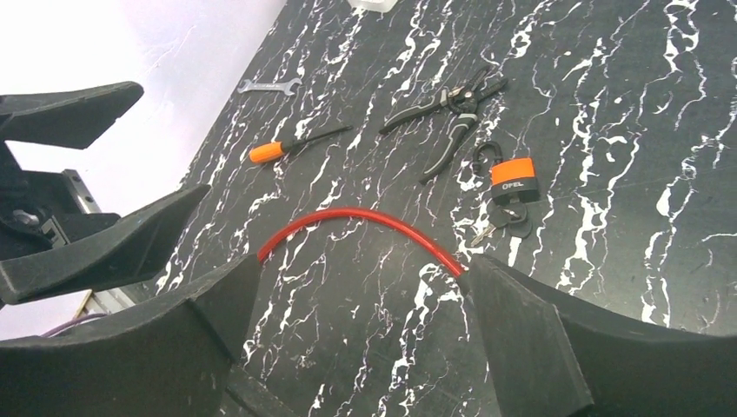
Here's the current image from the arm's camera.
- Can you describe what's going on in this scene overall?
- A dark, marble-patterned surface with white veins holds a few hand tools, including a wrench, an orange-handled screwdriver and a plier-like tool with dark handles, along with an orange and black padlock. A curved red tube or cable arches across the foreground. Black gripper parts fill the bottom and left edges of the view.
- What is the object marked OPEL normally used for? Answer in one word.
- Locking
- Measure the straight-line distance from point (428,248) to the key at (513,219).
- About 9.5 centimeters
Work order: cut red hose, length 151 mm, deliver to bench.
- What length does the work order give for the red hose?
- The work order gives a length of 151 mm.
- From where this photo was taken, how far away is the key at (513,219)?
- About 37.4 centimeters
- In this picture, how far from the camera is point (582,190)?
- About 36.8 centimeters
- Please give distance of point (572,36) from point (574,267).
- About 28.3 centimeters
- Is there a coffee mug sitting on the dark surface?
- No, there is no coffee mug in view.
